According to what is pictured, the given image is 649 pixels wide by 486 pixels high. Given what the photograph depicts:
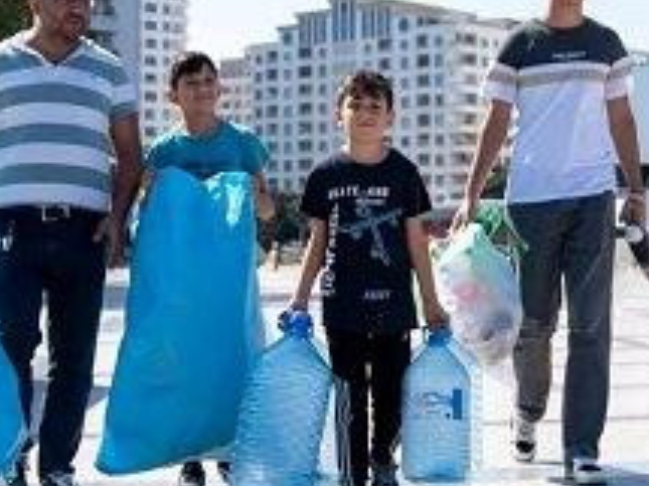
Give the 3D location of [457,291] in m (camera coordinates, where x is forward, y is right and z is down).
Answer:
(5.59, 0.49, 0.18)

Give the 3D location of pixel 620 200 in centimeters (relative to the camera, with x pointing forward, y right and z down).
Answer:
(541, 106, -15)

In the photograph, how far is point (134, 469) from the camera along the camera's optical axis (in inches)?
188

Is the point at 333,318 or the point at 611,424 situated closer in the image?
the point at 333,318

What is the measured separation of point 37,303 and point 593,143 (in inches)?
75.5

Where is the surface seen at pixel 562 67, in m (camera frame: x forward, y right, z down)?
(5.22, 0.82, -0.60)

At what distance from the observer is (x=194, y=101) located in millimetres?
5165

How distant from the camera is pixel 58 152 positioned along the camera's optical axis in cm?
492

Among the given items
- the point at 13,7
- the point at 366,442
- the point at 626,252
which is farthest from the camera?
the point at 13,7

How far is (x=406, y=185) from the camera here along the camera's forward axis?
474 centimetres

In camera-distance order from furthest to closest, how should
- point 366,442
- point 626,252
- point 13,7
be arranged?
point 13,7 > point 626,252 > point 366,442

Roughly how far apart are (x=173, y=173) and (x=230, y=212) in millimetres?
225

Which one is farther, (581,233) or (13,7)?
(13,7)

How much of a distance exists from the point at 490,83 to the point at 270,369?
1.34 metres

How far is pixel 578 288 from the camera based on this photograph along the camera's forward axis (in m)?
5.18

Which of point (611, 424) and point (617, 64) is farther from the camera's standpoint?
point (611, 424)

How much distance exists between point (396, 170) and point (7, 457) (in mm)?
1449

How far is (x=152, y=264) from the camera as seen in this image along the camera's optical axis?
4879 millimetres

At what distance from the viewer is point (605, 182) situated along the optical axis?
5.21 metres

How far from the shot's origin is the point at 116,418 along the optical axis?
4797 mm

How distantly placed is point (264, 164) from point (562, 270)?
110 centimetres

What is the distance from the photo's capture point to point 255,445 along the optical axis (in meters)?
4.66

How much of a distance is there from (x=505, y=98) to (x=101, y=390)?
3.98 metres
